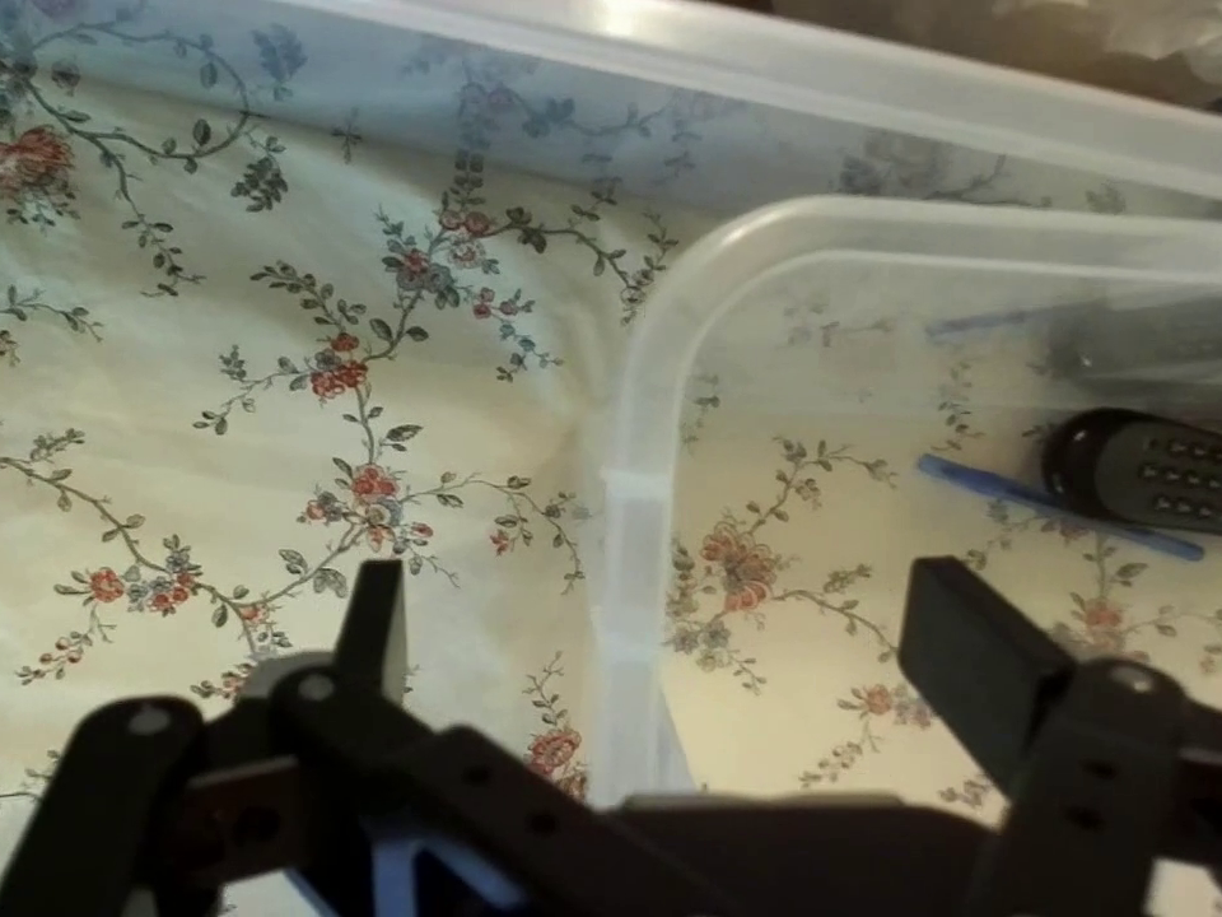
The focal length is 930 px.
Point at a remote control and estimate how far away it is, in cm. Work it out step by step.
Position in the image: (1184, 473)
Endpoints: (1164, 529), (1181, 422)
Size in the image = sqrt((1181 - 1164)**2 + (529 - 422)**2) = 108 px
Physical size ~ 4.6 cm
Distance from the camera = focal length * physical size / size in the image = 930 * 4.6 / 108 = 39.6 cm
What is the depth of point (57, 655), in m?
0.410
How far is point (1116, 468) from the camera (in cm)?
39.3
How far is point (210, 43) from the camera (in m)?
0.345
